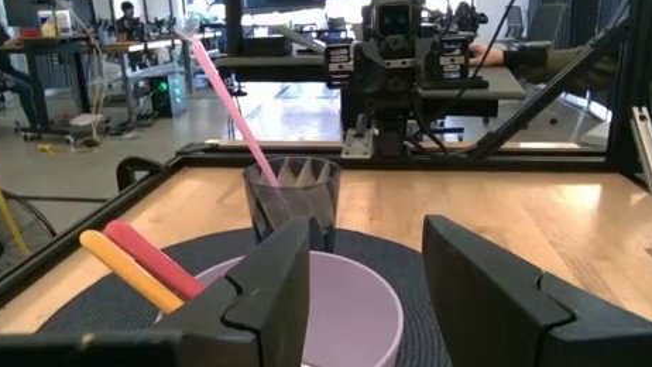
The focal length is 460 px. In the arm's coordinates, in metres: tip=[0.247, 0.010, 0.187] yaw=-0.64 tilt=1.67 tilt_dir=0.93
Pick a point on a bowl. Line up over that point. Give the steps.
Bowl: pixel (353, 335)
Where the gripper would land: below the image
Gap right in the image ≈ 0.007 m
Gap up in the image ≈ 0.163 m
Image right, in the arm's axes = (cos(yaw), sin(yaw)) = (cos(-0.64), sin(-0.64)) = (0.802, -0.597)
Image up, in the arm's axes = (-sin(yaw), cos(yaw)) = (0.597, 0.802)
Move = gap right * image right + gap up * image up = 0.007 * (0.802, -0.597) + 0.163 * (0.597, 0.802) = (0.103, 0.127) m
Goal = tip + move = (0.247, 0.010) + (0.103, 0.127) = (0.350, 0.137) m
Length of the move = sqrt(0.103^2 + 0.127^2) = 0.164 m
Lined up before moving (within 0.02 m)? 0.164 >= 0.02, so no
